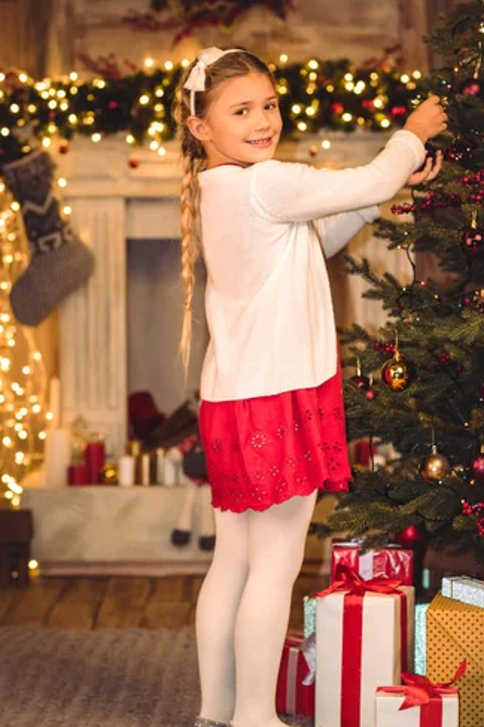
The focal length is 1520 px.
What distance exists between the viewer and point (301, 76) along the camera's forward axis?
5625mm

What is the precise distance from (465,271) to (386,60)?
8.44 ft

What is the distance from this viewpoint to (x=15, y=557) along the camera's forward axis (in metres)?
5.43

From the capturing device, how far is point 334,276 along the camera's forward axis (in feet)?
21.3

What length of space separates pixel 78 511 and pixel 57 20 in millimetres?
1957

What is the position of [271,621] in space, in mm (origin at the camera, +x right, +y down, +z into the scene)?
(60, 521, 3064)

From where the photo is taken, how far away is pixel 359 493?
3455 millimetres

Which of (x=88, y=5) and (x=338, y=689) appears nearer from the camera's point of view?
(x=338, y=689)

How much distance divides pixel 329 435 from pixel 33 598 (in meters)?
2.33

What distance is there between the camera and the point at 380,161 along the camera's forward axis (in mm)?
3010

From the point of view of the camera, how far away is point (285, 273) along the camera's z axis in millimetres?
3039

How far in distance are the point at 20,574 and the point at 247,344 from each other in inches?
103

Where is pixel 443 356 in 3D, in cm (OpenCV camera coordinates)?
(44, -1, 335)

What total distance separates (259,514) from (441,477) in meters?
0.44

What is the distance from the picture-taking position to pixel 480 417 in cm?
324

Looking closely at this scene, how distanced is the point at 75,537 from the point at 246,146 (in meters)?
2.83

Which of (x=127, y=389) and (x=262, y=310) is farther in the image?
(x=127, y=389)

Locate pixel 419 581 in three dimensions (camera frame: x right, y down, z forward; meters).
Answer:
(0.57, 0.71, 4.93)

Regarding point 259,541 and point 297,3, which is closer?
point 259,541

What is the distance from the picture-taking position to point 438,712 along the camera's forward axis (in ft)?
10.0

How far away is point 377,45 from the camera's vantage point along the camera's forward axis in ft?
19.8
